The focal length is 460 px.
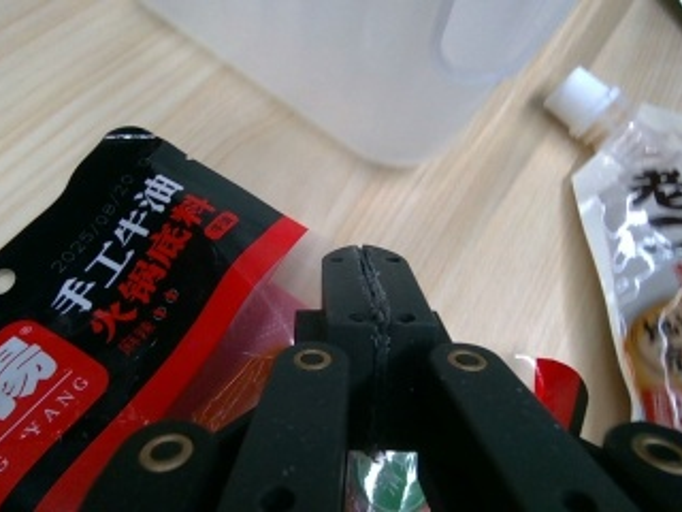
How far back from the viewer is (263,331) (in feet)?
0.37

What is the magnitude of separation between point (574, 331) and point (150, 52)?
167 mm

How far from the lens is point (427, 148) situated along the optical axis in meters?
0.14

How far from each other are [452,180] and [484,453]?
0.388 ft

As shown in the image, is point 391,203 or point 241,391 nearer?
point 241,391

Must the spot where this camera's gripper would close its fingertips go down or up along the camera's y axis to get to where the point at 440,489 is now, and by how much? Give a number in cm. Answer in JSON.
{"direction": "down", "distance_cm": 2.7}

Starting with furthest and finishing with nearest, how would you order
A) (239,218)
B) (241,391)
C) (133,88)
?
(133,88)
(239,218)
(241,391)

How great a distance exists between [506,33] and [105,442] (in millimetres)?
137

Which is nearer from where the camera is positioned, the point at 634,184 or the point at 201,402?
the point at 201,402

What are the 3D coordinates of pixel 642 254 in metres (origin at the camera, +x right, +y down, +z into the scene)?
(0.092, 0.000, 0.145)

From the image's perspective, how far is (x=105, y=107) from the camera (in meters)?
0.14

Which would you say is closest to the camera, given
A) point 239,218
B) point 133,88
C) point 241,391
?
point 241,391

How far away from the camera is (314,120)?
0.15 metres

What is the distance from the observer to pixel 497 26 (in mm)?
113

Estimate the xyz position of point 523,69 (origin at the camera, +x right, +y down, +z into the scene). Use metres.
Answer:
(0.073, -0.075, 0.189)

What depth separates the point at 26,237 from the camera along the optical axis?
12.3 cm

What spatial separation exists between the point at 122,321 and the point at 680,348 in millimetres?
151

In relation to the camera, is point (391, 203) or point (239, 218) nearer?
point (239, 218)

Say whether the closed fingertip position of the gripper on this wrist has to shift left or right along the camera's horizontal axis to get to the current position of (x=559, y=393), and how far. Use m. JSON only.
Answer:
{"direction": "right", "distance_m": 0.044}

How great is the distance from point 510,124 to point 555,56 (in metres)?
0.05

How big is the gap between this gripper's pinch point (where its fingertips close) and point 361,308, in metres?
0.03

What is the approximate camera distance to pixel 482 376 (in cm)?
6.7

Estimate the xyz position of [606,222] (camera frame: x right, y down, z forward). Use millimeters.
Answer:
(86, -11, 153)

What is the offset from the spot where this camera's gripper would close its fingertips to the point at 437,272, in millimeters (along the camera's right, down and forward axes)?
(25, -3, 30)

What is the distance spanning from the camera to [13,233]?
0.12 meters

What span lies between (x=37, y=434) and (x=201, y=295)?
1.94 inches

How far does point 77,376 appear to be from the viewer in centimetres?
11.0
